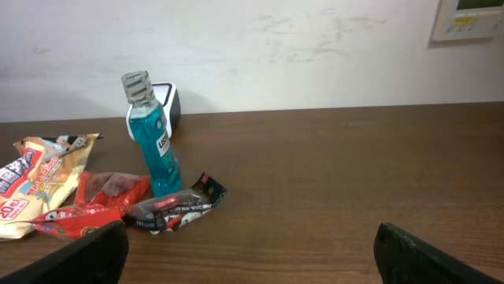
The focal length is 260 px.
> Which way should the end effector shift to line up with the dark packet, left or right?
Hmm, left.
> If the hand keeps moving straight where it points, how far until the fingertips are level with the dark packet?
Roughly 0.172 metres.
